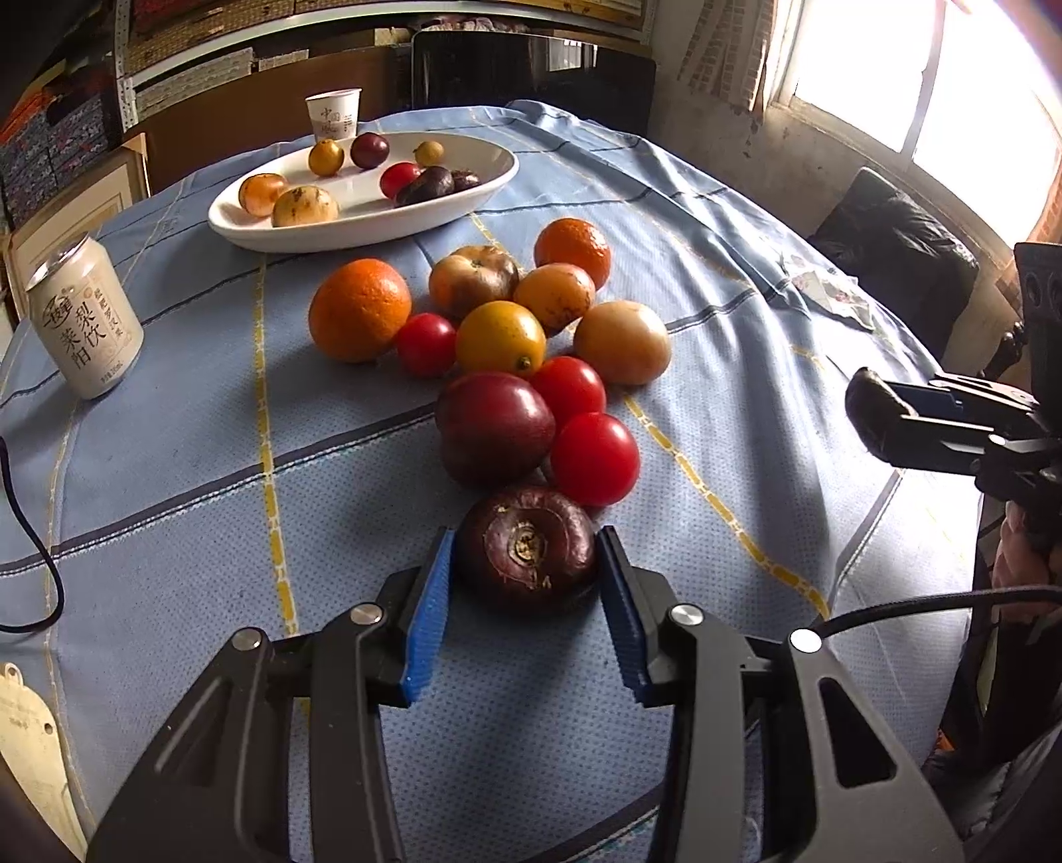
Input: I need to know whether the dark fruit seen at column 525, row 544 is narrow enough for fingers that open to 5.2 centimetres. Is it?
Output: Yes
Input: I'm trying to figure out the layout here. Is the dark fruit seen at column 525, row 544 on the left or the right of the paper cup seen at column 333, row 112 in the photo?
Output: Right
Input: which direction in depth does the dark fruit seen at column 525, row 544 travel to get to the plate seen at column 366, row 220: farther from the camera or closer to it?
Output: Farther
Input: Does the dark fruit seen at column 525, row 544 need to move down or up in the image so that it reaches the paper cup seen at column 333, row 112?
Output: Up
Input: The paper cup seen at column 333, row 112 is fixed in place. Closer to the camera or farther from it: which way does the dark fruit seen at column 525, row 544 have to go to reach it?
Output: Farther
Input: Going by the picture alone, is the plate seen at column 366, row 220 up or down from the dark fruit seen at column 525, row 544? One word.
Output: Up
